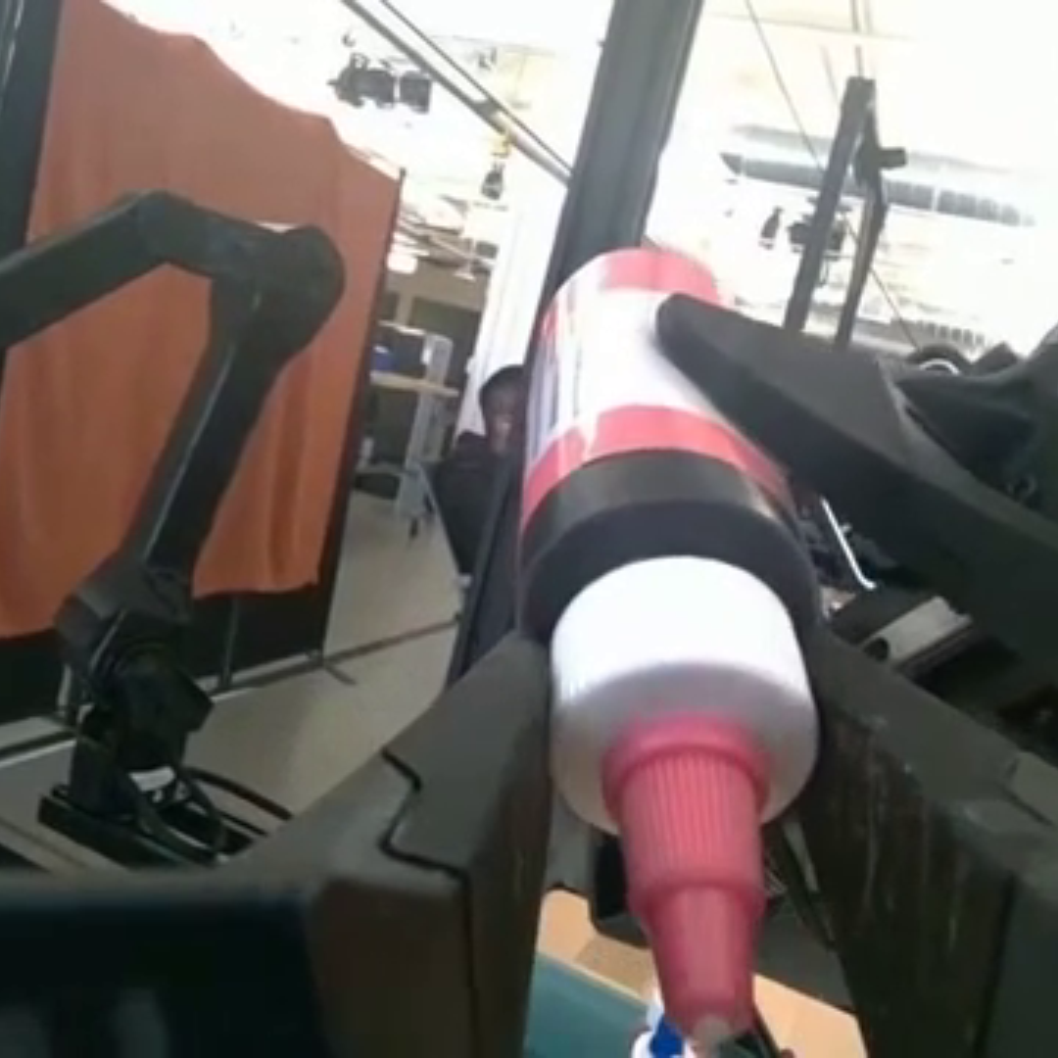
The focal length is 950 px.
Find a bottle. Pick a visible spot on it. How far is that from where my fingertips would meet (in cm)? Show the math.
Where the fingertips would meet: pixel (679, 683), depth ≈ 10.9 cm
Bottle: pixel (668, 577), depth ≈ 9.5 cm
Forward = object depth - fingertip depth = 9.5 - 10.9 = -1.4 cm
Right of the fingertips ≈ -0.2 cm
Down from the fingertips ≈ -1.3 cm
Distance = √(forward² + right² + down²) = √((-1.4)² + (-0.2)² + (-1.3)²) = 1.9 cm
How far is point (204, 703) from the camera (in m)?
0.623
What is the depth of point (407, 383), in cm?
452.2
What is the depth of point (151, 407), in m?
2.419
